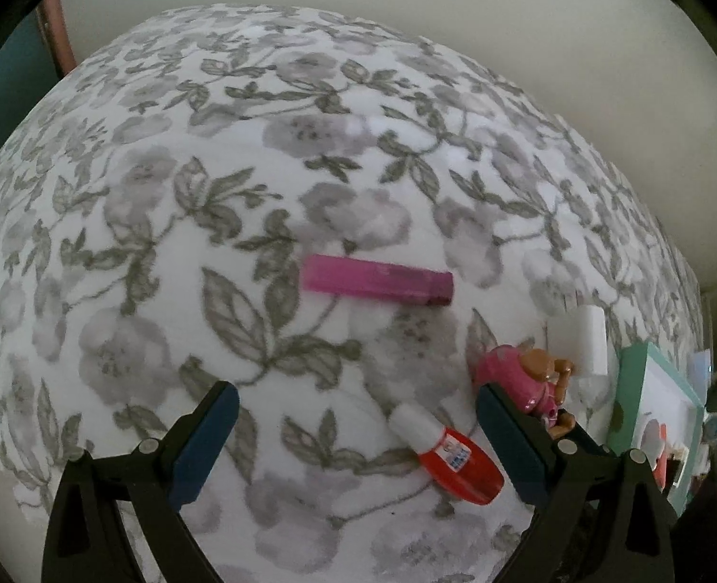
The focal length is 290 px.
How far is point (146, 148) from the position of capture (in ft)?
0.539

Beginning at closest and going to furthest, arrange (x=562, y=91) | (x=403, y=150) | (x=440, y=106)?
1. (x=403, y=150)
2. (x=440, y=106)
3. (x=562, y=91)

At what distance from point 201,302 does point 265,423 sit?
0.232ft

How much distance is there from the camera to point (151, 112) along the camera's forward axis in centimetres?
17.8

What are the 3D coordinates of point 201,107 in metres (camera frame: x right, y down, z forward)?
(-0.131, -0.156, 0.185)

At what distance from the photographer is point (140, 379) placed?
0.396 feet

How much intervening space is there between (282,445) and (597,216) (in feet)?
1.093

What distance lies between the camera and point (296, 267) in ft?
0.506

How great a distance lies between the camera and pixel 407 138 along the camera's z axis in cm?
19.8

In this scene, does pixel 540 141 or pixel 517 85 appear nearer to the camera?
pixel 540 141

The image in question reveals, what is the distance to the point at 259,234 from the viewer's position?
0.514 feet

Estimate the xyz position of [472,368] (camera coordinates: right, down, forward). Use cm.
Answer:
(6.5, 4.3, 15.3)

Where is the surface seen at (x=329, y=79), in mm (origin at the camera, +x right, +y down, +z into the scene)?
(-25, -191, 214)

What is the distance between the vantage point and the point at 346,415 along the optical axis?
0.444 ft

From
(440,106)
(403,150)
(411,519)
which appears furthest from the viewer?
(440,106)

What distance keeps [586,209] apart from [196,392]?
1.136ft

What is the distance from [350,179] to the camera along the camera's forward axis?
0.178 meters

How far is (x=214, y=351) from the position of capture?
0.438 feet

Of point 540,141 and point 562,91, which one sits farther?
point 562,91

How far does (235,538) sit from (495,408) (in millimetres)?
144

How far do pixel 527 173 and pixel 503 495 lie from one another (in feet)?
0.816

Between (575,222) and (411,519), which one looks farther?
(575,222)

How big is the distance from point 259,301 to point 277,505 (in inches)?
4.21
